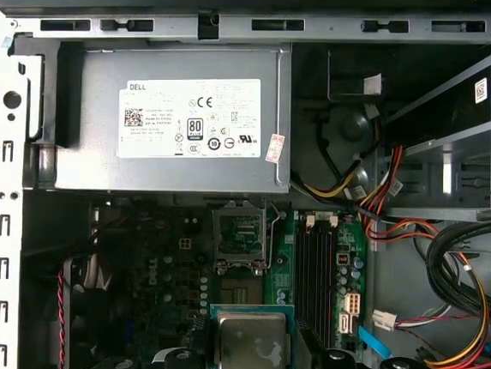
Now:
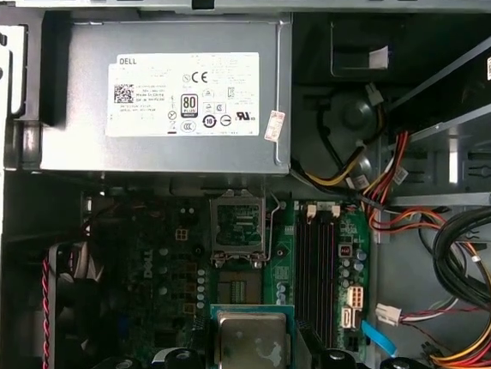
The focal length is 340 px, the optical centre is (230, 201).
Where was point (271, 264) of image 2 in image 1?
[271, 272]
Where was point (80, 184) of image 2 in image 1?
[88, 197]
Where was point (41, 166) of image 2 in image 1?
[56, 185]
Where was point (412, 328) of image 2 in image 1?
[407, 333]
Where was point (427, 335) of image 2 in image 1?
[421, 339]
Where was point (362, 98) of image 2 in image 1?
[360, 111]
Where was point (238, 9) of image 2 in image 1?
[241, 39]
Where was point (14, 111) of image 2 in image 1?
[31, 135]
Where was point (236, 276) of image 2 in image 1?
[238, 283]
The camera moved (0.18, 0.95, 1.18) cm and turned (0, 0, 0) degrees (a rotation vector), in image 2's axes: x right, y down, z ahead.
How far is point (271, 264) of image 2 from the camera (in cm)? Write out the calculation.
In image 1: (271, 272)
Lens distortion: small
Corrected for the turn = (271, 272) rotated by (0, 0, 0) degrees = (271, 272)
Disparity in y = 272 − 264 = 8 px, too small to triangulate
Depth ≈ 31.1 cm
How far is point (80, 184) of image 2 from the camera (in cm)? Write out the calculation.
In image 1: (88, 197)
Lens distortion: small
Corrected for the turn = (88, 197) rotated by (0, 0, 0) degrees = (88, 197)
Disparity in y = 197 − 184 = 13 px
Pixels from centre = 197 − 201 = -4 px
Depth = (focal length × move down − pixels from centre × move ahead) / disparity = (340 × 0.95 − (-4) × 1.18) / 13 = (323 − (-4.72)) / 13 = 327.72 / 13 = 25.2 cm
